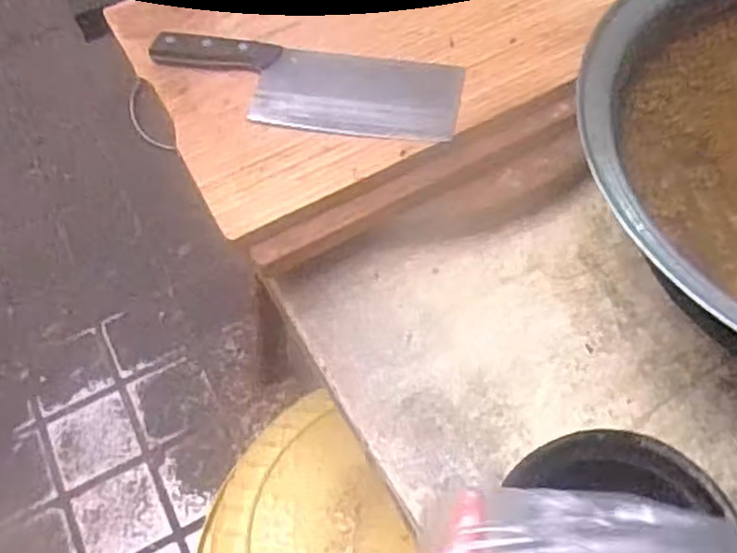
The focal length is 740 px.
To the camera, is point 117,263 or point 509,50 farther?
point 117,263

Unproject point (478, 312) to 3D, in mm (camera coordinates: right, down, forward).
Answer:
(98, 32, 663)

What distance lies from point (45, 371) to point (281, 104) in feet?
3.418

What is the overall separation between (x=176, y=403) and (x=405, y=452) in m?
0.948

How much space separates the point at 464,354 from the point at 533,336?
2.45 inches

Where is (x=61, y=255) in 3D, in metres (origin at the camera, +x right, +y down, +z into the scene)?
(-0.666, -0.045, 1.612)

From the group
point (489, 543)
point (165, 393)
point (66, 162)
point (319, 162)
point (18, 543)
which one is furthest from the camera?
point (66, 162)

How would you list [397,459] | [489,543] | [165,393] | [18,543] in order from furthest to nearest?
1. [165,393]
2. [18,543]
3. [397,459]
4. [489,543]

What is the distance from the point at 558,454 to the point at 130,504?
3.491ft

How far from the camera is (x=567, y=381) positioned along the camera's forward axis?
0.622 meters

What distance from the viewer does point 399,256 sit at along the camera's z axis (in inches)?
27.81

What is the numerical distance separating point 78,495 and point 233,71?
3.141 ft

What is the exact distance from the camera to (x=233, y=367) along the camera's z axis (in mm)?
1486

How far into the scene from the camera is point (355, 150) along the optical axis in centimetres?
67.3

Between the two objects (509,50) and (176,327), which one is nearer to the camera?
(509,50)

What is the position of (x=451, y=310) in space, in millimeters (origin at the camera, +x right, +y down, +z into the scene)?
(75, 30, 667)

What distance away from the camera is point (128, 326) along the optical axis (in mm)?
1542

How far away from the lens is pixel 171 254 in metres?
1.594

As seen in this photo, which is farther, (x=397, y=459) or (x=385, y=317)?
(x=385, y=317)

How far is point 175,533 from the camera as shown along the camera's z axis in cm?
132.0

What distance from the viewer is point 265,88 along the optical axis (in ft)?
2.354

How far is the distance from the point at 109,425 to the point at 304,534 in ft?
2.247

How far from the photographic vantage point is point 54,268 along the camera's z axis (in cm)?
159.8
